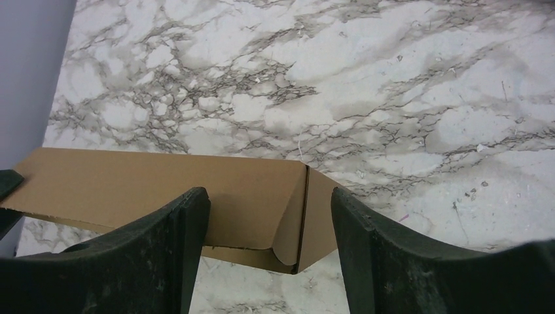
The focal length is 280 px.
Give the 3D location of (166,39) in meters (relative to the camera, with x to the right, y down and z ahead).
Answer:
(-0.192, -0.203, 0.482)

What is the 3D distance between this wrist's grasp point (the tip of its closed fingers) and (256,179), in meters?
0.016

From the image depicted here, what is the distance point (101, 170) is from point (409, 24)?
1.172 ft

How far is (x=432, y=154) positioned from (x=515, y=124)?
0.081 metres

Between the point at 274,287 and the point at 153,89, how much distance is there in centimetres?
36.3

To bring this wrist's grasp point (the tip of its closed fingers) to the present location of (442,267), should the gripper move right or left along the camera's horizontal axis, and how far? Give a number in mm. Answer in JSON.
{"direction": "right", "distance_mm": 33}

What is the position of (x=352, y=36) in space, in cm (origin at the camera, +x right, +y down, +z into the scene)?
(9.3, -15.6, 36.1)

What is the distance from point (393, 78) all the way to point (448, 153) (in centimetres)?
10.5

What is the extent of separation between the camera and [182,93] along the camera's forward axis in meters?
0.447

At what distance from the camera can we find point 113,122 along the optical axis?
0.493 meters

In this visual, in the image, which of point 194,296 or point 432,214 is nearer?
point 432,214

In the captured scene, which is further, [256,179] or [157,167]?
[157,167]

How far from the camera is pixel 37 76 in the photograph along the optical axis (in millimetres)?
586

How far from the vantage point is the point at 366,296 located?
8.9 cm

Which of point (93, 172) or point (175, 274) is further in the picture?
point (93, 172)

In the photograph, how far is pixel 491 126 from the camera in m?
0.288

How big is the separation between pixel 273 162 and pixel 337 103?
8.33 inches

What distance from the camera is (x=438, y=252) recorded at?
0.066m

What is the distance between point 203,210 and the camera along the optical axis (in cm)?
13.8

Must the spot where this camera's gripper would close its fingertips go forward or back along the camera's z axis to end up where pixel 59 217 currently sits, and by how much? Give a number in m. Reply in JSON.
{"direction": "forward", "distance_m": 0.032}

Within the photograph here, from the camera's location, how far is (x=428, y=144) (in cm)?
30.7

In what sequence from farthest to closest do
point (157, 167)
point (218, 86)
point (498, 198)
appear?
1. point (218, 86)
2. point (498, 198)
3. point (157, 167)

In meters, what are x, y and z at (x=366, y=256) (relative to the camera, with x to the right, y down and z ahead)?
(0.027, 0.030, 0.088)

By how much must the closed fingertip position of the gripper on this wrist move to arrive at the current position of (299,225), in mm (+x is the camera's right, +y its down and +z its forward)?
(16, 18, 9)

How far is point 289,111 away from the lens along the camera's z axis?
37.4 centimetres

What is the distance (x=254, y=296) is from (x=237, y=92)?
272mm

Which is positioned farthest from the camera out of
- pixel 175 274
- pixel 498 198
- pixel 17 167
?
pixel 498 198
